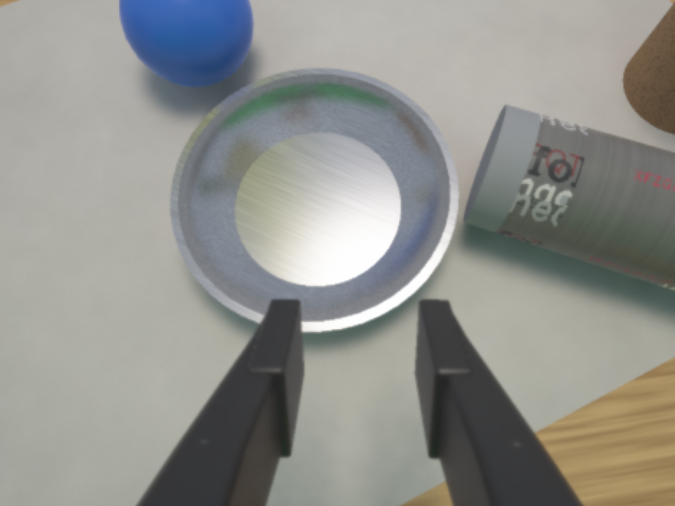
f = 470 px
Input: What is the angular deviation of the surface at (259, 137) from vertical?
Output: 59°
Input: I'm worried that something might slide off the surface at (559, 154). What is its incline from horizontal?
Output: 5°
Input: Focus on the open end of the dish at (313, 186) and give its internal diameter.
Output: 5.1 inches
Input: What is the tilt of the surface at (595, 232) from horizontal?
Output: 58°
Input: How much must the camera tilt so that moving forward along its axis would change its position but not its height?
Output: 72°
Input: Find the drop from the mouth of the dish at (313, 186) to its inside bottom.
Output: 0.8 inches
